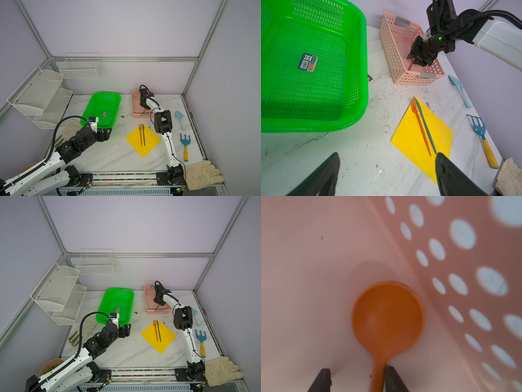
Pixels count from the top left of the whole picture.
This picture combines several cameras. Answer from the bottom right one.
The spoon at column 387, row 316 is how far from the camera?
[A] 16.4 centimetres
[B] 9.5 centimetres
[C] 3.2 centimetres
[D] 5.5 centimetres
Answer:
B
Estimate depth: the spot at column 266, row 362.
[A] 8.9 centimetres
[B] 17.4 centimetres
Answer:
A
The spot at column 383, row 390 — depth?
[A] 4.4 centimetres
[B] 9.9 centimetres
[C] 2.9 centimetres
[D] 6.6 centimetres
Answer:
B
Determine whether the spot at column 378, row 276 is positioned at a distance of less than 7 centimetres from the camera.
[A] Yes
[B] No
Answer:
B
Give an estimate of the distance between the spoon at column 387, row 316 and the spot at column 376, row 367.
[A] 1.2 centimetres
[B] 3.0 centimetres
[C] 0.8 centimetres
[D] 1.9 centimetres
Answer:
B
From where this photo was taken, how far away is the spot at column 318, row 289?
[A] 9.2 centimetres
[B] 5.8 centimetres
Answer:
A
Tell me how far into the scene the spot at column 331, row 289 sits, measured from the camera.
[A] 2.7 centimetres
[B] 5.0 centimetres
[C] 9.3 centimetres
[D] 17.3 centimetres
Answer:
C
